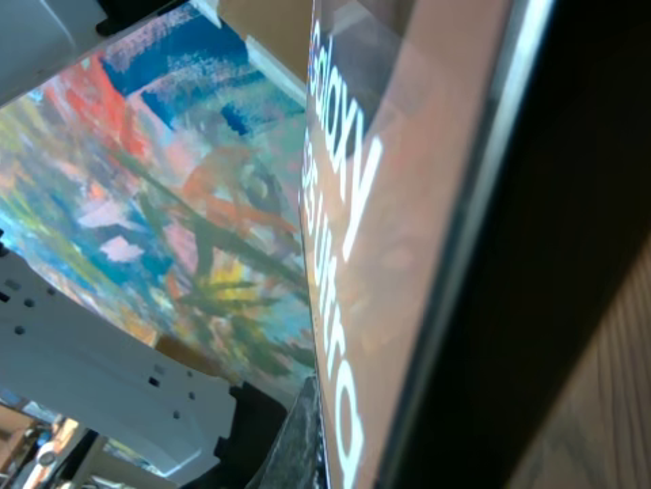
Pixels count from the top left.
the point at (194,302) depth: 1.4 meters
the point at (219,33)–the point at (134,326) distance: 1.2 meters
the point at (95,342)-to-point at (12,227) depth gap: 1.0 meters
distant one of the point at (219,33), the point at (103,292): The point at (103,292)
the point at (54,95) distance from lens: 0.9 meters
distance camera to the point at (134,326): 1.6 meters
Distance (the point at (194,302), the point at (54,95)): 0.7 meters
